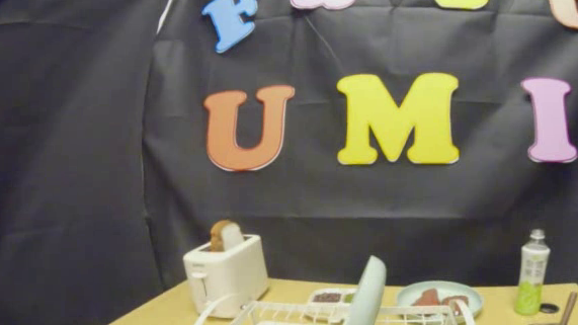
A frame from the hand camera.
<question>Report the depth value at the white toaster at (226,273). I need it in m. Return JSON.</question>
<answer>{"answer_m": 0.639}</answer>
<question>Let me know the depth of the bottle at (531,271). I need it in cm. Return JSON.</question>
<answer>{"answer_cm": 47.6}</answer>
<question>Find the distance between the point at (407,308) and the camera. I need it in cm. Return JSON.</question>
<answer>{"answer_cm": 50.9}</answer>
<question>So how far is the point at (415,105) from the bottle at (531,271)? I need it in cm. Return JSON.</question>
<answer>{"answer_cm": 58.9}</answer>
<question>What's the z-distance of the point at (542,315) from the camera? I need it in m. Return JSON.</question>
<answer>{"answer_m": 0.441}</answer>
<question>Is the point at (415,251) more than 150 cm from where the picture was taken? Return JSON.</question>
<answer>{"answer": false}</answer>
